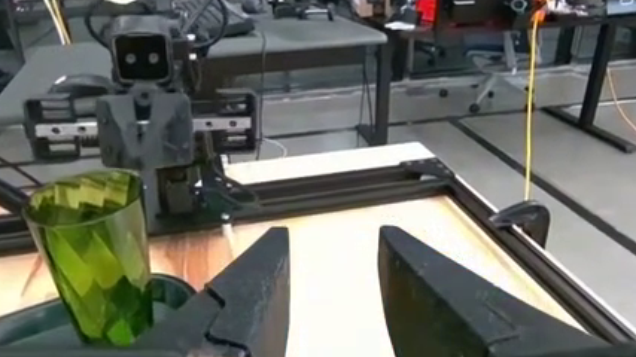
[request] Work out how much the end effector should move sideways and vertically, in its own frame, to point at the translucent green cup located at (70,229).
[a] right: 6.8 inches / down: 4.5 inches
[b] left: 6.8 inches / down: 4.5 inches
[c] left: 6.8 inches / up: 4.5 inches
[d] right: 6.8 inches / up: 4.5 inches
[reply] b
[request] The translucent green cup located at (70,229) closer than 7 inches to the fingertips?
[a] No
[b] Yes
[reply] a
